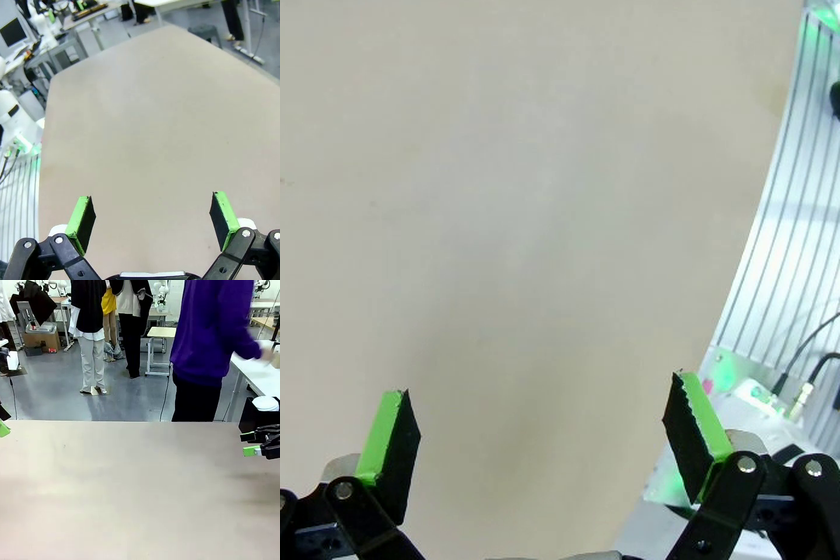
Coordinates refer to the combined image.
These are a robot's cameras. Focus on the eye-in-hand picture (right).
camera-to-pixel (544, 474) distance:
39.6 cm
Distance (pixel (406, 165), pixel (594, 205)):
16.6 cm
pixel (426, 113) or pixel (332, 489) farther away:
pixel (426, 113)
distance between pixel (544, 474) and pixel (426, 113):
35.0 cm
pixel (594, 205) distance from viewpoint:
38.4 cm
Euclidean pixel (307, 323)–pixel (355, 20):
28.5 cm
